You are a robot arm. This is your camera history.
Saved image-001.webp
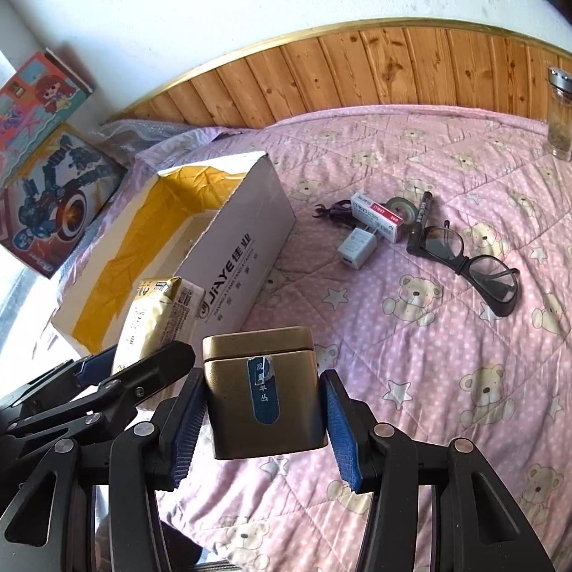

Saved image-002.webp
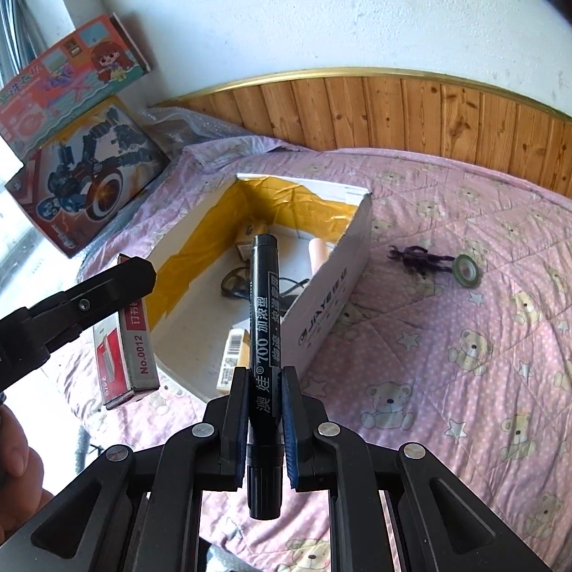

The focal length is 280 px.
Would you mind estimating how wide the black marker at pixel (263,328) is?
around 0.5 inches
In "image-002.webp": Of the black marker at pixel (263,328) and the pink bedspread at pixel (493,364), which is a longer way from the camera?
the pink bedspread
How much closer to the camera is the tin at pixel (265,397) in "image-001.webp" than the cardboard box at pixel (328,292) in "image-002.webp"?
7.1 inches
